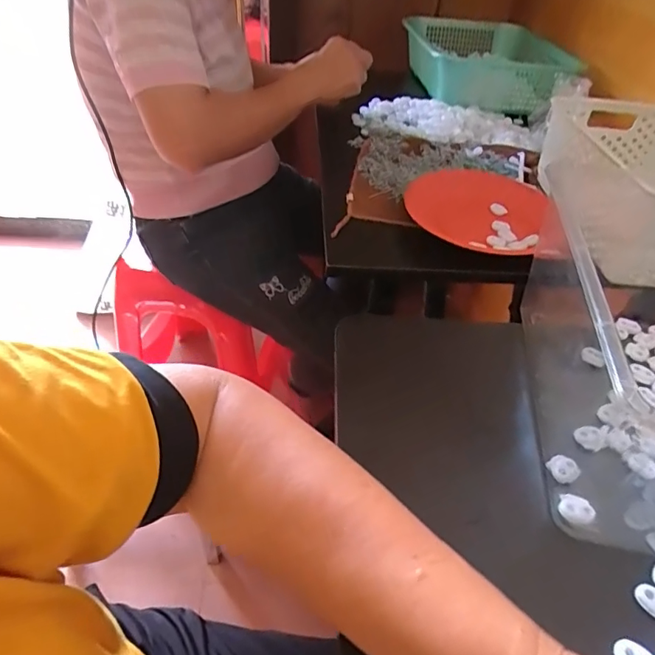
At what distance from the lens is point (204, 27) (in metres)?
0.800

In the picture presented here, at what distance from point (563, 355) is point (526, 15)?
1309 millimetres

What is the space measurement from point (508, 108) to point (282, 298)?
613mm

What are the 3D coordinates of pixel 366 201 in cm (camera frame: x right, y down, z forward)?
(5.2, -16.9, 65.1)

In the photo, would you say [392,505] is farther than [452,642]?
Yes

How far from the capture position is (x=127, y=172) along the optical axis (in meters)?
0.805

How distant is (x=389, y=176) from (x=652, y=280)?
1.176 feet

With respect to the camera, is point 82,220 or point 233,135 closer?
point 233,135

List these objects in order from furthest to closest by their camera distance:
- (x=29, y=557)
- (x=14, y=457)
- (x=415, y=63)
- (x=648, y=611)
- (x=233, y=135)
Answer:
(x=415, y=63)
(x=233, y=135)
(x=648, y=611)
(x=29, y=557)
(x=14, y=457)

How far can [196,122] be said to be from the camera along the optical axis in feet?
2.392

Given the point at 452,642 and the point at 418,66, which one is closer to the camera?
the point at 452,642

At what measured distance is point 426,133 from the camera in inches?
33.24

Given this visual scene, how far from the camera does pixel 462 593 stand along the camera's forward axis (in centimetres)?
20.1

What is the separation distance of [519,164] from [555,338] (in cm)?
35.3

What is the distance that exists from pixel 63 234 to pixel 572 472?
6.139 ft

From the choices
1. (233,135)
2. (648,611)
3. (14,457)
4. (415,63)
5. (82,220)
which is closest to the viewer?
(14,457)

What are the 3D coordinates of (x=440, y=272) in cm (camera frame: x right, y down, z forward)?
(12.8, -6.2, 55.1)

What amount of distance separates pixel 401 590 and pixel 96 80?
76.9cm

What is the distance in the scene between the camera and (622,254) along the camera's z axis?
21.34 inches

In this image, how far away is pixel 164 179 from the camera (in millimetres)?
819

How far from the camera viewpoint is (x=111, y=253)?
1.456m

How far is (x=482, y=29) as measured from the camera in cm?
122.1

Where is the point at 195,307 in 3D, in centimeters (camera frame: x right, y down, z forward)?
(-29.1, -4.5, 106.8)
